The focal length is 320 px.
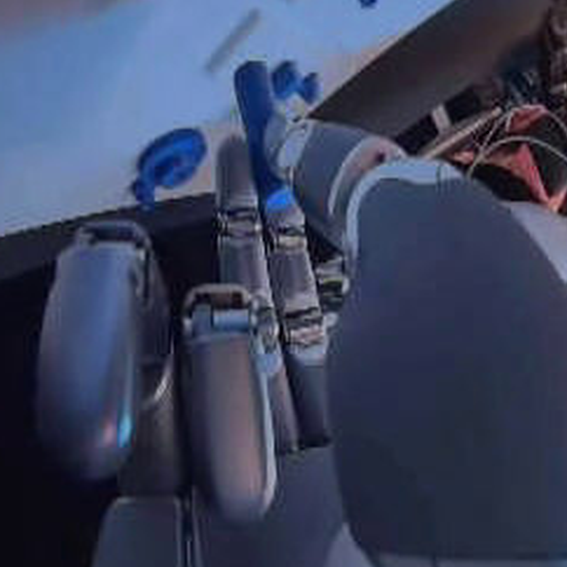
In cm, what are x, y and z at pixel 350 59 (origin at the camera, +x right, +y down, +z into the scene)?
(5.7, -16.9, 26.2)

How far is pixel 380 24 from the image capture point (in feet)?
0.738

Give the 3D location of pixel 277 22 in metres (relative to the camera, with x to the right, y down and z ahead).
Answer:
(-0.009, -0.134, 0.177)

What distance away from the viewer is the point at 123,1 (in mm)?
114

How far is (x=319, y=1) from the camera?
17.2 centimetres

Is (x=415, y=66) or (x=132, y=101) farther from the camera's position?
(x=415, y=66)

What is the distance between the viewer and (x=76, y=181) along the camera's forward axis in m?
0.215

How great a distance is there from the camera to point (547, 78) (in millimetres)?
411

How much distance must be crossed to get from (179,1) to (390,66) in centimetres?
27.4

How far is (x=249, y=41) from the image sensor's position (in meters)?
0.183

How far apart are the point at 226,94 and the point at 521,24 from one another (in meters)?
0.463

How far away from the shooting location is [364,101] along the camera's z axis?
1.276 ft

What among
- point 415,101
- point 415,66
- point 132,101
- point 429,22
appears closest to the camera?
point 132,101

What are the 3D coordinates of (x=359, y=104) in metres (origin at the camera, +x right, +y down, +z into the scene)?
(0.097, -0.193, 0.385)

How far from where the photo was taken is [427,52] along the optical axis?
32.1 centimetres

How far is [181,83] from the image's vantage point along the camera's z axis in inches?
7.53

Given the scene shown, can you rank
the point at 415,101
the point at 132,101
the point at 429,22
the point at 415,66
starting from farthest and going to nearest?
the point at 415,101, the point at 415,66, the point at 429,22, the point at 132,101

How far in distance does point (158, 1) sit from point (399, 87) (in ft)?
1.211

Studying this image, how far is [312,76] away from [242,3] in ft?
0.351

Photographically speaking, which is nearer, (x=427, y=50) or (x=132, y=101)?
(x=132, y=101)

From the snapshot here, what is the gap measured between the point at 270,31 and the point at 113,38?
0.329 ft

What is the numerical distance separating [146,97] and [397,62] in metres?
0.281

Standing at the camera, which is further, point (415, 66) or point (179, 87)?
point (415, 66)
